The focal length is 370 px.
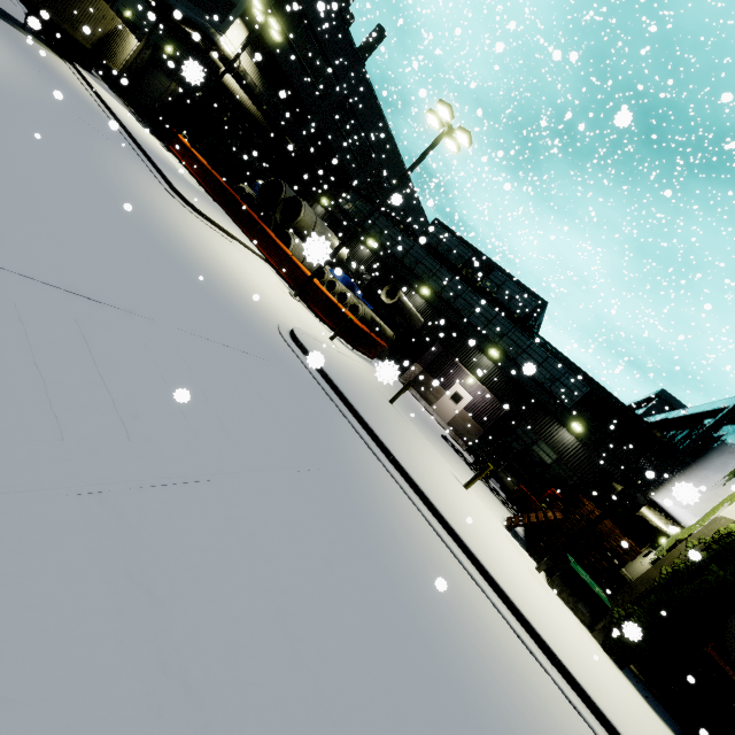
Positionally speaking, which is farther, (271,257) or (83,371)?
(271,257)

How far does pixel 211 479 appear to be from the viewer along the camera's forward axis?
157 inches

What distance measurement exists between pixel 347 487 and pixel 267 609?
3144 millimetres

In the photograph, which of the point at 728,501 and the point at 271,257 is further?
the point at 271,257

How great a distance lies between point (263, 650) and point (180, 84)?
3089 centimetres

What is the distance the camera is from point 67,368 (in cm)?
365

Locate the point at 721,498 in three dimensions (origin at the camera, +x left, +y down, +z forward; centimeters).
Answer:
(-1185, 440, 1229)

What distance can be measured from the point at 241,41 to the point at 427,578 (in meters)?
31.2

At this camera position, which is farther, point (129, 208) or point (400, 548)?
point (129, 208)

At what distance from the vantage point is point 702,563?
9.71 m

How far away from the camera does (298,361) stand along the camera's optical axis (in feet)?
32.8

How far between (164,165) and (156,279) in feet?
44.1

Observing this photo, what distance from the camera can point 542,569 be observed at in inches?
442

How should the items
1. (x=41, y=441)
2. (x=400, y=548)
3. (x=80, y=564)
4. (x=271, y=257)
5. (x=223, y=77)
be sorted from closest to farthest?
1. (x=80, y=564)
2. (x=41, y=441)
3. (x=400, y=548)
4. (x=271, y=257)
5. (x=223, y=77)

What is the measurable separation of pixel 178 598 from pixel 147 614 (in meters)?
0.26

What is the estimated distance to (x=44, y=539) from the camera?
2402 millimetres

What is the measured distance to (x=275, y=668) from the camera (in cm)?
290

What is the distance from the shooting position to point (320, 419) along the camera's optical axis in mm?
7945

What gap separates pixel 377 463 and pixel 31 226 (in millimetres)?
7295

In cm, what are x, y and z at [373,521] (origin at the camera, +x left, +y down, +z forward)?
(-11, 258, 614)

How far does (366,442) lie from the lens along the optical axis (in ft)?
29.5

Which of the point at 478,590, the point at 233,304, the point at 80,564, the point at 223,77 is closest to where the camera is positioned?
the point at 80,564

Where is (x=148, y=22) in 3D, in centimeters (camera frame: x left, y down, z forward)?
(1582, -2496, 2658)
